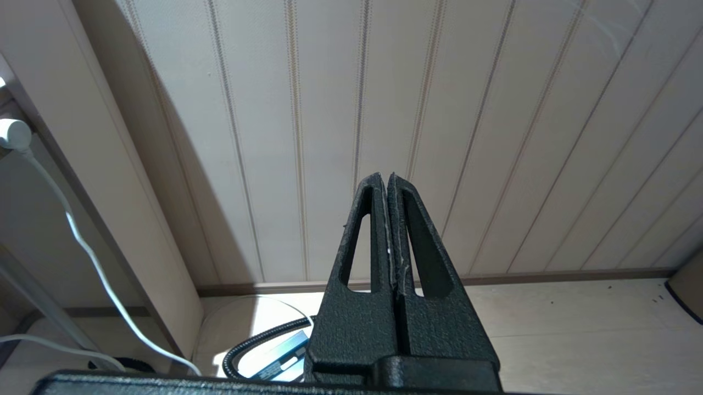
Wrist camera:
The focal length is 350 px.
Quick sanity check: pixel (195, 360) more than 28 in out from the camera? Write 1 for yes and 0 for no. 1
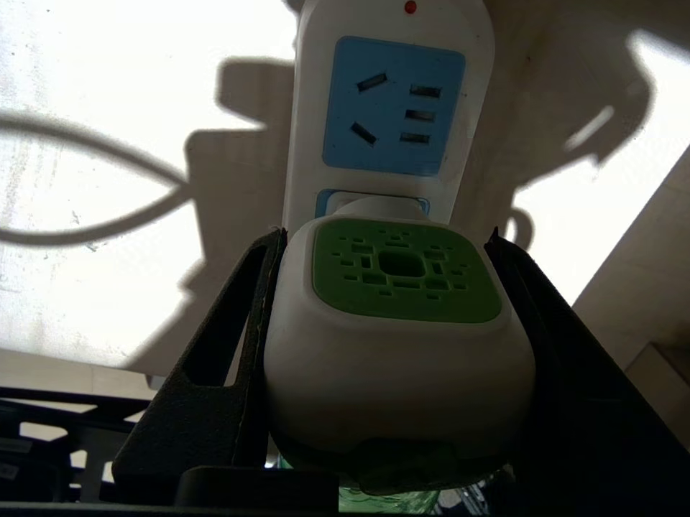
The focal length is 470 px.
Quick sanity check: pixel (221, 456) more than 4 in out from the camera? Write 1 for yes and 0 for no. 0
